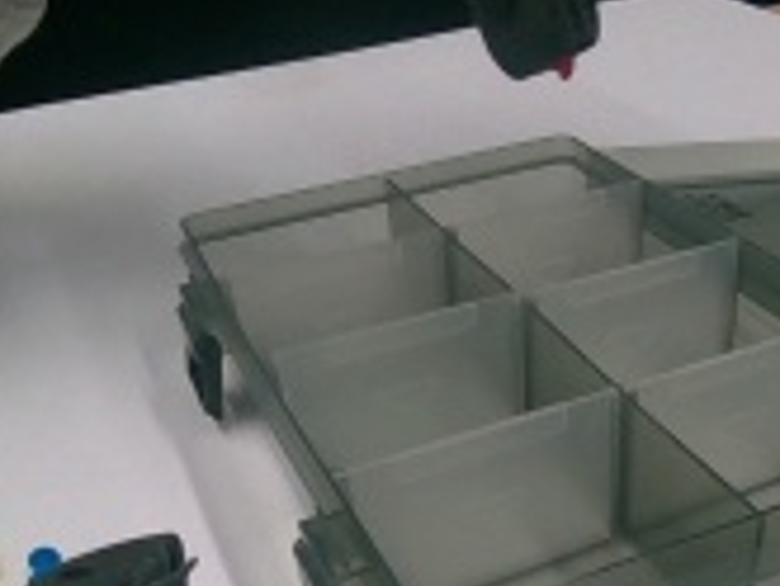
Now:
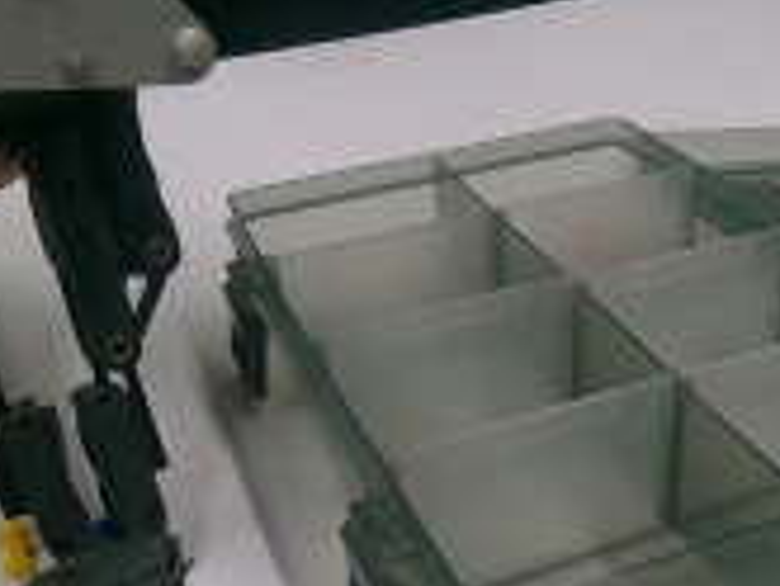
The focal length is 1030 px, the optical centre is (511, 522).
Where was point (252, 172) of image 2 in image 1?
[204, 195]
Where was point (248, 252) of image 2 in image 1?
[200, 275]
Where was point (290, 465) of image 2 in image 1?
[244, 485]
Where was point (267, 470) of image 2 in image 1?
[221, 490]
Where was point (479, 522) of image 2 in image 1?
[431, 536]
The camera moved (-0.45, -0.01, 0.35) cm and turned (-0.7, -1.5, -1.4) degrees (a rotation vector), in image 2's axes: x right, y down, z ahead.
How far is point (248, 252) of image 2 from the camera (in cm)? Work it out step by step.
Match in image 1: (200, 275)
Lens distortion: small
With the camera's turn undone = (200, 275) rotated by (0.7, 1.5, 1.4) degrees = (235, 256)
Shift in x = 235 - 248 = -13 px
Pixels from centre = 235 - 511 = -276 px
Depth = (focal length * move right - pixels from centre * move ahead) / shift = (1030 * (-0.45) - (-276) * 0.35) / (-13) = (-463.5 - (-96.6)) / (-13) = -366.9 / (-13) = 28.2 cm
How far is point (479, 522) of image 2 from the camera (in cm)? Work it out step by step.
Match in image 1: (431, 536)
Lens distortion: small
With the camera's turn undone = (431, 536) rotated by (0.7, 1.5, 1.4) degrees = (458, 522)
Shift in x = 458 - 479 = -21 px
Pixels from centre = 458 - 511 = -53 px
Depth = (focal length * move right - pixels from centre * move ahead) / shift = (1030 * (-0.45) - (-53) * 0.35) / (-21) = (-463.5 - (-18.55)) / (-21) = -444.95 / (-21) = 21.2 cm
